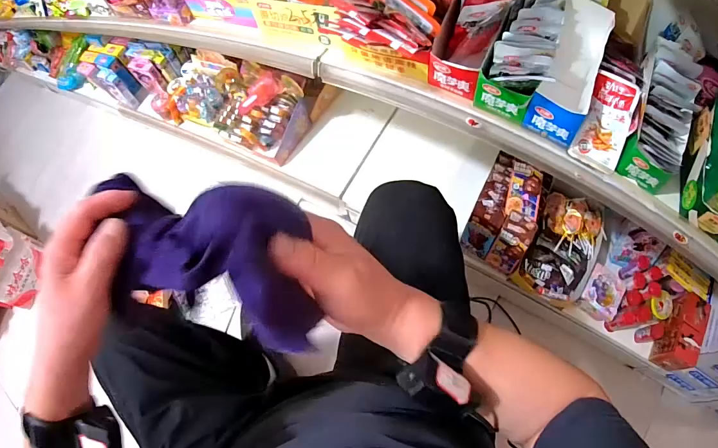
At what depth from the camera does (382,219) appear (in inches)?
20.92

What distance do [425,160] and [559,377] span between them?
72.3 cm

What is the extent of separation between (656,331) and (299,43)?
2.939ft

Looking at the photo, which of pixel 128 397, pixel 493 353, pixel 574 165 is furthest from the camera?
pixel 574 165

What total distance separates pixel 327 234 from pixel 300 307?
0.177ft

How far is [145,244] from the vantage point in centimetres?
25.2

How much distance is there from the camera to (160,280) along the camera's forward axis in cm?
24.2

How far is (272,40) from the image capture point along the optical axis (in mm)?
606

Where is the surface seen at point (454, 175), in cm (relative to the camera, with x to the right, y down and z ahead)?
(23.2, -12.1, 94.4)

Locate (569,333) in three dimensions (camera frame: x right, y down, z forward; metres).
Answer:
(0.539, 0.263, 0.876)

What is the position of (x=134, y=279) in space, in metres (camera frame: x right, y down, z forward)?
(-0.163, 0.037, 0.252)

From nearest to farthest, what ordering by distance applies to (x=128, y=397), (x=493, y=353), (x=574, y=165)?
(x=493, y=353) < (x=128, y=397) < (x=574, y=165)

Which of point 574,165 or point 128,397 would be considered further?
point 574,165

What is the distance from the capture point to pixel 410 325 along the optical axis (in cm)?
29.1

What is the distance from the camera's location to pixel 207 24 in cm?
64.9

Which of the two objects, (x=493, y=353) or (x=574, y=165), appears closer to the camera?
(x=493, y=353)

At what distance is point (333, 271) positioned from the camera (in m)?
0.251

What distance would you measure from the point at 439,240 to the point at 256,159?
59.1 centimetres

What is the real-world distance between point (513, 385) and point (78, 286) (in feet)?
1.125

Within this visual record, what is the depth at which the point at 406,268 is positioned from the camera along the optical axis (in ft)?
1.610

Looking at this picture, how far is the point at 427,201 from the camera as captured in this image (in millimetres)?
536

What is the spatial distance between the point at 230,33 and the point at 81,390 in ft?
2.089
